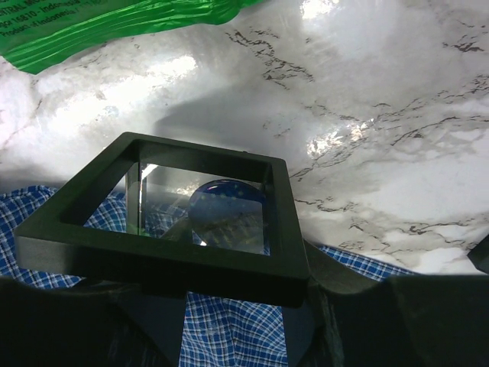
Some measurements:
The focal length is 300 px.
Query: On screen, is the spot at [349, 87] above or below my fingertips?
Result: above
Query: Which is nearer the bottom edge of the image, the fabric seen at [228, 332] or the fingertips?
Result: the fabric seen at [228, 332]
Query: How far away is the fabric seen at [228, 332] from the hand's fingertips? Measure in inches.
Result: 3.5 inches
